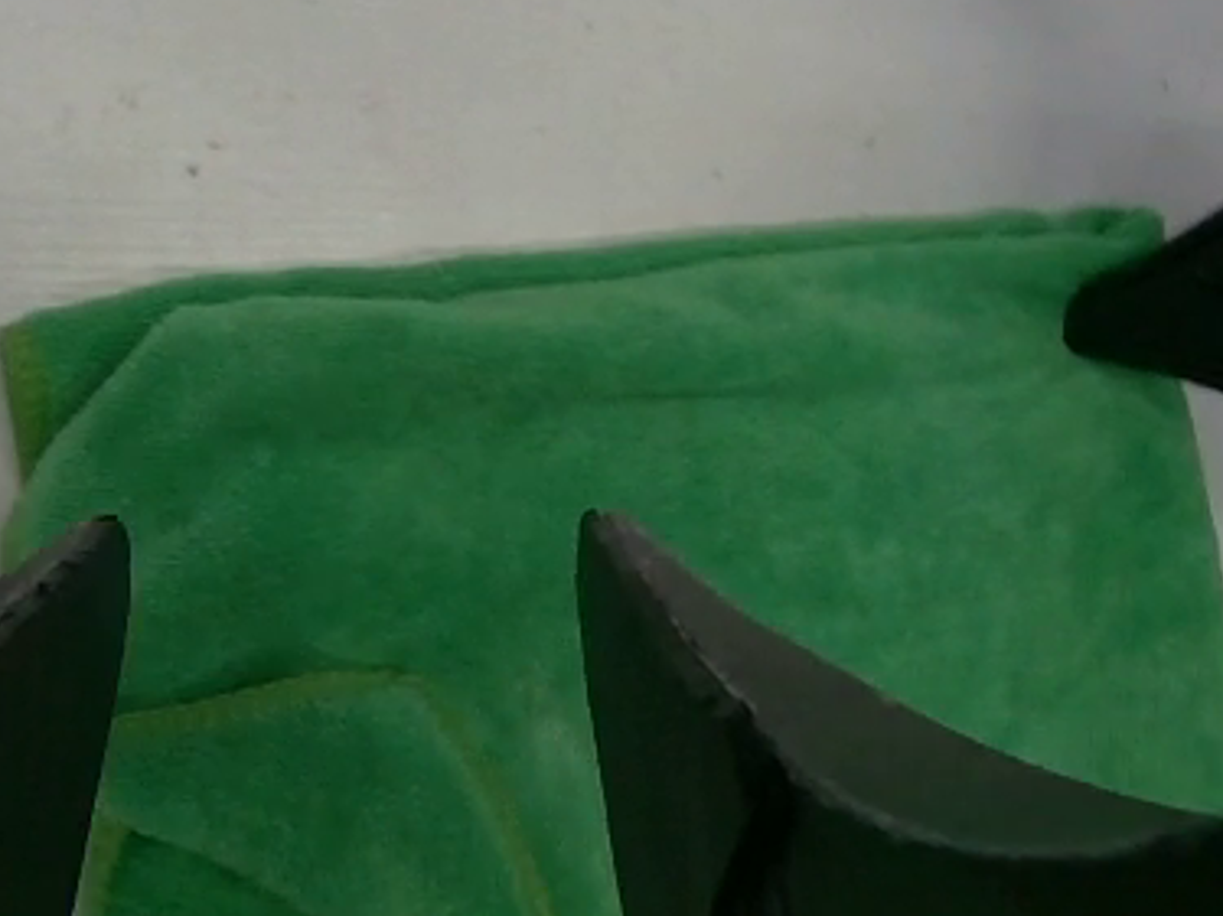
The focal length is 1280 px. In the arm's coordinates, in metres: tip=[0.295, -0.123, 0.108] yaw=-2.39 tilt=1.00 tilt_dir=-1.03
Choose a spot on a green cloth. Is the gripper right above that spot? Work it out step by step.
Green cloth: pixel (350, 842)
Where the gripper would land: (224, 514)
Error right in the image ≈ 0.022 m
Error up in the image ≈ -0.056 m
Image right, in the arm's axes = (cos(yaw), sin(yaw)) = (cos(-2.39), sin(-2.39)) = (-0.731, -0.683)
Image up, in the arm's axes = (-sin(yaw), cos(yaw)) = (0.683, -0.731)
Move = error right · image right + error up · image up = 0.022 · (-0.731, -0.683) + (-0.056) · (0.683, -0.731) = (-0.054, 0.026) m
New position = tip + move = (0.295, -0.123) + (-0.054, 0.026) = (0.241, -0.097) m
Distance to move = √((-0.054)² + 0.026²) = 0.060 m
Lined up (within 0.02 m)? 0.060 ≥ 0.02, so no
